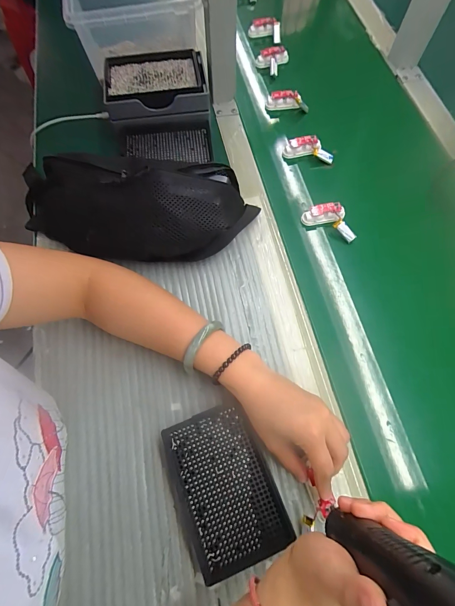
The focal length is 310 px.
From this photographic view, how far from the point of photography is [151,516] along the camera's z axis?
314 mm

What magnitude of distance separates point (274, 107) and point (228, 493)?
58.1 cm

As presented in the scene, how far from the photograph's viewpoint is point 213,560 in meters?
0.289

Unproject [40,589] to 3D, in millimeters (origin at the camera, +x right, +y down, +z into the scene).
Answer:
(-126, 193, 210)

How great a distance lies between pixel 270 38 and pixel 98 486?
805mm

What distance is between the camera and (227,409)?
339 millimetres

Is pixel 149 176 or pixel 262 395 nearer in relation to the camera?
pixel 262 395

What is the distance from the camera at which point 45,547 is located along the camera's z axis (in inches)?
8.76

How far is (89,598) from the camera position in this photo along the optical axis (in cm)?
29.3

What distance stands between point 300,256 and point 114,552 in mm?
953

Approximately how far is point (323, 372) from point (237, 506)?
170 mm

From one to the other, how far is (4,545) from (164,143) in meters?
0.506

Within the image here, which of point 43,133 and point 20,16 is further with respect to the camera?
point 20,16

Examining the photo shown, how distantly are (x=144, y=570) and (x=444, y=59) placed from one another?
978 mm

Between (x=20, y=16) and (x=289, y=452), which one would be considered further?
(x=20, y=16)

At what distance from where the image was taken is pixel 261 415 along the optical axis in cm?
30.0

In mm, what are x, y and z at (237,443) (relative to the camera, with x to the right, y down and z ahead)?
(11, 146, 325)

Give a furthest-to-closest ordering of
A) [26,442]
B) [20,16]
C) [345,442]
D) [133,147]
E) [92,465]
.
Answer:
[20,16] → [133,147] → [92,465] → [345,442] → [26,442]

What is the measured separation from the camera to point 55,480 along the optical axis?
25.2 centimetres

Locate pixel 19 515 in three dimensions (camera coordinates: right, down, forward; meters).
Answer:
(-0.144, 0.147, 0.217)

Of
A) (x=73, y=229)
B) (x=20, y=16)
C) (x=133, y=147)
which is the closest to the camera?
(x=73, y=229)

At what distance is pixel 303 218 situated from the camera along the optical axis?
0.453 m

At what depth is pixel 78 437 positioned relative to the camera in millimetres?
341
